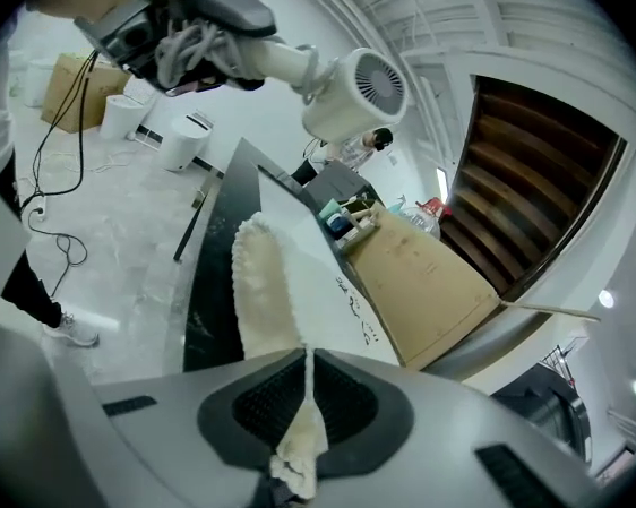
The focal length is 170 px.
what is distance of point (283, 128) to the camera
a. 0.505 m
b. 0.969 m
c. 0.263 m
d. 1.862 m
d
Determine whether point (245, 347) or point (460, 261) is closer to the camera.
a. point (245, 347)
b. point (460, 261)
a
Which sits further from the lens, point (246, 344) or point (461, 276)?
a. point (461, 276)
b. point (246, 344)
a
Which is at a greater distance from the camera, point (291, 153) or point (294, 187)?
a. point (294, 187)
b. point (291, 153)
b
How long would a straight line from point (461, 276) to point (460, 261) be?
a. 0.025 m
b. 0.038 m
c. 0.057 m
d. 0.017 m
b
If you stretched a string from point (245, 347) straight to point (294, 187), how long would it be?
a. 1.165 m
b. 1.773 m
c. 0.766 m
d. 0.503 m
c
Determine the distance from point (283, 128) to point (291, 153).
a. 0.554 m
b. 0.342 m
b
